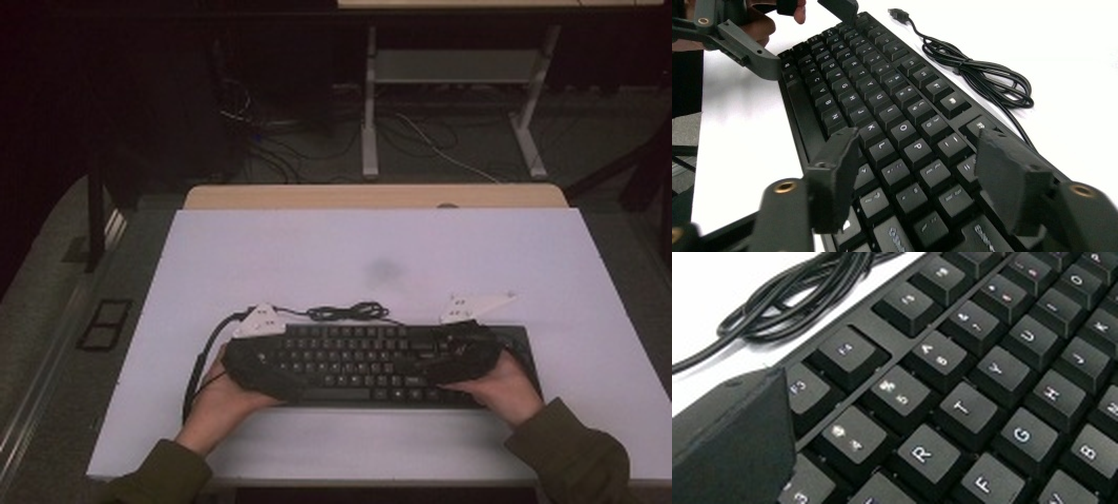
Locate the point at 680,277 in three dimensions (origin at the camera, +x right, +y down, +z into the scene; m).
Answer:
(-0.084, -0.041, 0.188)

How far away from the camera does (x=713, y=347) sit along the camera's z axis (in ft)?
0.51

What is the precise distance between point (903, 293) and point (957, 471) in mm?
65

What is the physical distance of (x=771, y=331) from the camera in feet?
0.56

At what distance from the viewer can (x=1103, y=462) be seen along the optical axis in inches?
4.85

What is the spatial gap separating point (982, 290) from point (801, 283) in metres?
0.07

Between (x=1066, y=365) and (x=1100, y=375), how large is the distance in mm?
12

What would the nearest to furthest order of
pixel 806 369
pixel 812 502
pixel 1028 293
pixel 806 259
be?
pixel 812 502 < pixel 806 369 < pixel 1028 293 < pixel 806 259

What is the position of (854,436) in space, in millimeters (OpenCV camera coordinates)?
(-11, 16, 126)

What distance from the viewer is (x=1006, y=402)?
0.441ft

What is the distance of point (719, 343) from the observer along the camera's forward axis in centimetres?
15.8

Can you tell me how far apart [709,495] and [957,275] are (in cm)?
11.8

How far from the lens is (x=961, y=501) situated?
0.12m

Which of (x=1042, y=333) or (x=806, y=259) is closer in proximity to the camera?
(x=1042, y=333)

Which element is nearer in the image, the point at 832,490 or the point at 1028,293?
the point at 832,490

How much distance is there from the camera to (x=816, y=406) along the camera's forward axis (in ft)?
0.43

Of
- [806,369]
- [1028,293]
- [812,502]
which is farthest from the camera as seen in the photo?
[1028,293]

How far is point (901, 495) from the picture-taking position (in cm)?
11.8

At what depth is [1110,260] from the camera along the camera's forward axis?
17.0 cm

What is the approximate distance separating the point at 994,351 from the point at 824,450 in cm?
6.1

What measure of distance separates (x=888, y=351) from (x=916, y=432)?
0.103 ft

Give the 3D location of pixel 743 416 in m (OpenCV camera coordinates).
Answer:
(-0.024, 0.006, 0.076)

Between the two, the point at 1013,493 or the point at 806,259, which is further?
the point at 806,259
